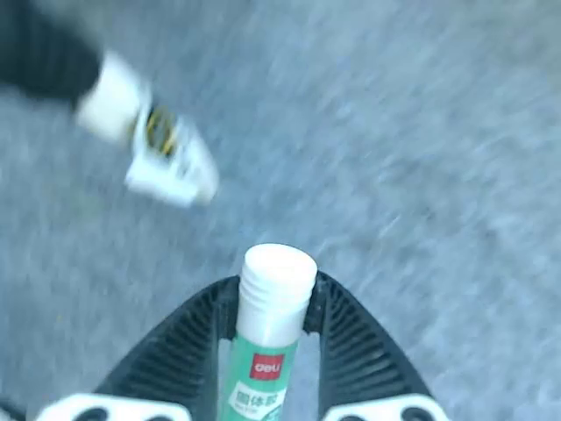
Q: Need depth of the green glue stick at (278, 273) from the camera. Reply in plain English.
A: That's 11.7 centimetres.
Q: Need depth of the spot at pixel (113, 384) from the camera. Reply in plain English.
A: That's 7.9 centimetres.
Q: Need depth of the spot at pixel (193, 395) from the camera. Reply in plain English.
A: That's 8.2 centimetres.
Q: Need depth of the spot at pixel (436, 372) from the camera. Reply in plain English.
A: That's 18.6 centimetres.
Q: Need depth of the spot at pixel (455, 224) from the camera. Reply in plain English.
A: That's 18.9 centimetres.
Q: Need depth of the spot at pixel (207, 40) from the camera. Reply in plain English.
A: That's 20.6 centimetres.
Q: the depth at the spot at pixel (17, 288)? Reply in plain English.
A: The camera is 21.6 centimetres from the spot at pixel (17, 288).
